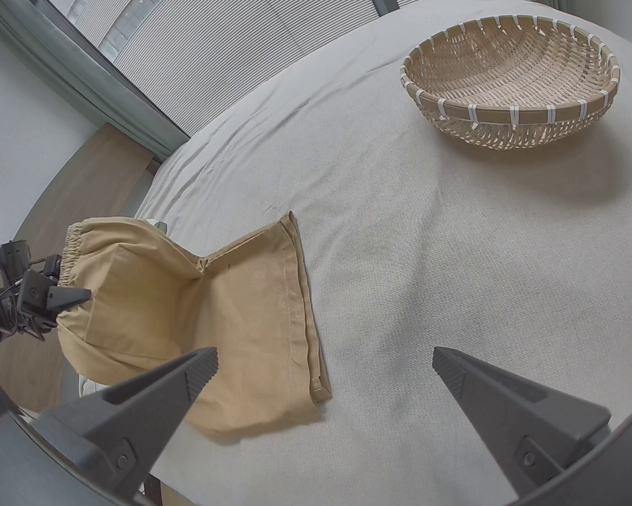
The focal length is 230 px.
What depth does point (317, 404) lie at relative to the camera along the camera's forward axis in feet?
0.63

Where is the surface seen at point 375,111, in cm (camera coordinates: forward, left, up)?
(33.9, -10.2, 24.1)

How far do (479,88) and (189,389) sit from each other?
450mm

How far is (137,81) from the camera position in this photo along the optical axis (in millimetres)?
894

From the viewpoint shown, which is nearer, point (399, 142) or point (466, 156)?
point (466, 156)

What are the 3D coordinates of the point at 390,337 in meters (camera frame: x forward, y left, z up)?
(0.183, -0.063, -0.072)

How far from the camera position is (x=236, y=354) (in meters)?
0.27

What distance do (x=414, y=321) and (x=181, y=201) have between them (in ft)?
2.40

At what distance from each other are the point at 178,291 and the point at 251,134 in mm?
460

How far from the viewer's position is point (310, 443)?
6.95 inches

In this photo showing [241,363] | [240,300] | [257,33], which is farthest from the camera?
[257,33]

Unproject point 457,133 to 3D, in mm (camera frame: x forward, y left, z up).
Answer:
(198, -151, 127)

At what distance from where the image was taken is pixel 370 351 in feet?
0.62

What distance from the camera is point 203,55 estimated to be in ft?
2.86

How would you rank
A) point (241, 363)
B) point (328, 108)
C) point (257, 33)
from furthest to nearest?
point (257, 33)
point (328, 108)
point (241, 363)

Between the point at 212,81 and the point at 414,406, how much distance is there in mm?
1513

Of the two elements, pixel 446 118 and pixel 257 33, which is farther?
pixel 257 33

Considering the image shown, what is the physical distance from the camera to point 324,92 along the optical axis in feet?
1.58

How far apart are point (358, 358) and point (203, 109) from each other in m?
1.50

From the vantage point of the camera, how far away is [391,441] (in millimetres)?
146

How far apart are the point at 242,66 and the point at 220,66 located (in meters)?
0.13

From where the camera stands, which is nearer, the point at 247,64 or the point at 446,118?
the point at 446,118

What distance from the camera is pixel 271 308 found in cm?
27.2
